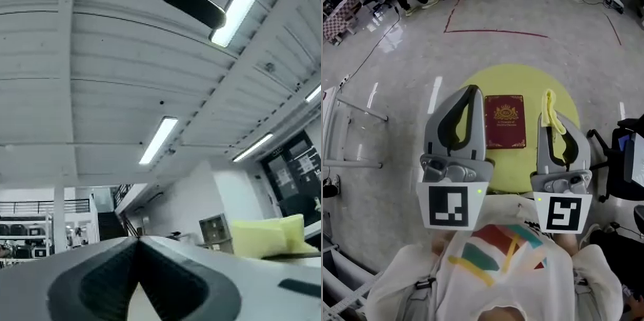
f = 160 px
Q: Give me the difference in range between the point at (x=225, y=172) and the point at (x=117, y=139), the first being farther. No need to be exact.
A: around 1.6 m
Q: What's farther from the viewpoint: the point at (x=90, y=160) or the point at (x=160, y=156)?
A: the point at (x=160, y=156)
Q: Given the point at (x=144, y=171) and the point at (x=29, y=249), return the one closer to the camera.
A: the point at (x=29, y=249)
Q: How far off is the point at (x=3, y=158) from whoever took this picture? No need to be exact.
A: around 2.1 m
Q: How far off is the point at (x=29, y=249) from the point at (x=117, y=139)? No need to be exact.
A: around 2.7 m
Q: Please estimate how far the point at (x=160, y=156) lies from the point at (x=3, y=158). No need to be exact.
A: around 3.3 m
